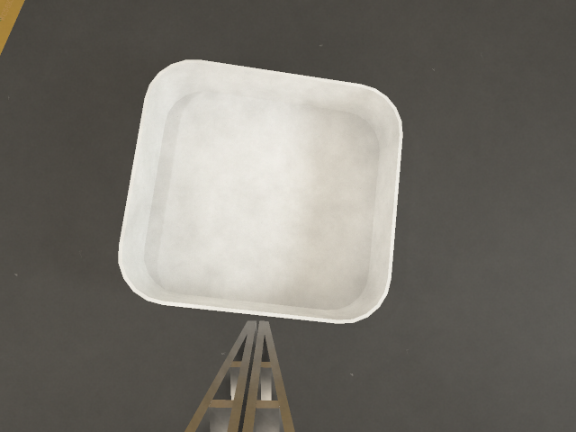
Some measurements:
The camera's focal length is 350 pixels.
Please report the distance between the lens and the bin near x=263, y=193.
Answer: 16.7 inches
Work out how far point x=194, y=323 is from the camera's viewpoint.
Answer: 15.9 inches
